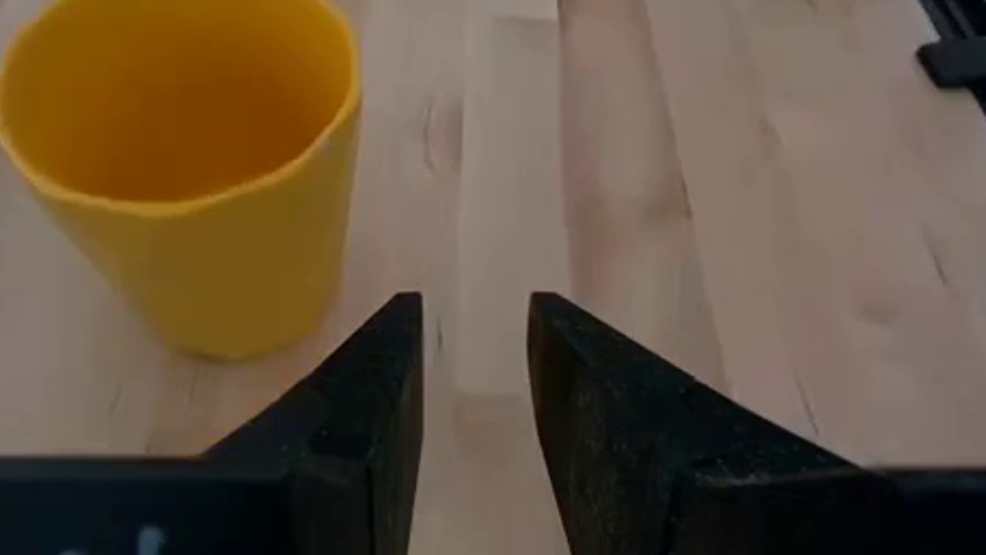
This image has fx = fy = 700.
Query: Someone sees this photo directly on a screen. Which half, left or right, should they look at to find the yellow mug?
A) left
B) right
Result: A) left
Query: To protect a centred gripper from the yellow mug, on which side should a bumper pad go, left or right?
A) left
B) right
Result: A) left
